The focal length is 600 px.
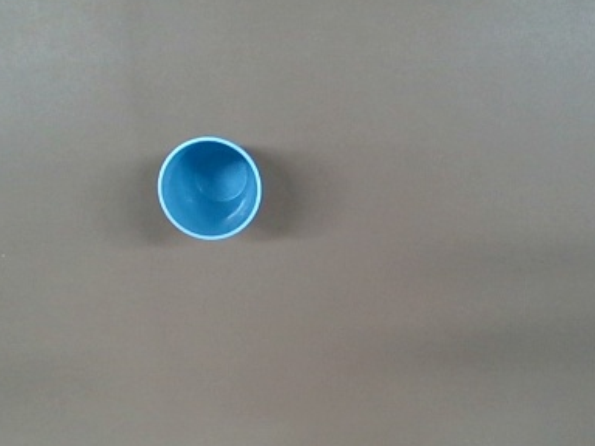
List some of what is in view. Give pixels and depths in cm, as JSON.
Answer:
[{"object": "cup", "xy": [209, 191], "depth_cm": 56.2}]

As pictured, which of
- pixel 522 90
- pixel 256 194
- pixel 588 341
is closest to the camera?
pixel 256 194

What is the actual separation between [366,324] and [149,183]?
24.9 cm

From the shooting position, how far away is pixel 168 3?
533 mm

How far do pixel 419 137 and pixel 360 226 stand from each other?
0.097m

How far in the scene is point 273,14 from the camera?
53.9 cm

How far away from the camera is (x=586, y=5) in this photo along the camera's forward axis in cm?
54.7

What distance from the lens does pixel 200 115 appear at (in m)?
0.551

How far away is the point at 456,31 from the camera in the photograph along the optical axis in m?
0.547

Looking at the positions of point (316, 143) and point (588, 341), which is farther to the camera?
point (588, 341)

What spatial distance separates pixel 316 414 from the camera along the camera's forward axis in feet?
1.978

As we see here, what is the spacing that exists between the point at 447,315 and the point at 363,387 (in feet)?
0.363

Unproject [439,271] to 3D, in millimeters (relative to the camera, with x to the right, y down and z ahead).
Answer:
(135, 48, 582)

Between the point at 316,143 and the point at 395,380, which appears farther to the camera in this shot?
the point at 395,380

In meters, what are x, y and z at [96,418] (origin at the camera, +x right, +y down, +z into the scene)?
(-0.209, 0.203, 0.596)

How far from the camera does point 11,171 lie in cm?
55.2

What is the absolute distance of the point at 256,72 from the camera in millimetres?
546

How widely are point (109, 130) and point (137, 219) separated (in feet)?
0.277
